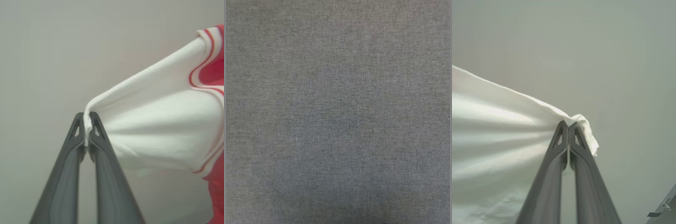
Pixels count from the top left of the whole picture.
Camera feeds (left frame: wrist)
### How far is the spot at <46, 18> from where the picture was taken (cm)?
Its depth is about 23.2 cm.

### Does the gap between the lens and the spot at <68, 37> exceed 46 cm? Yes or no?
no

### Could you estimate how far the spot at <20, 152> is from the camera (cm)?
It's about 29.9 cm away.

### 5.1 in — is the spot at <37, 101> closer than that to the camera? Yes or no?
no

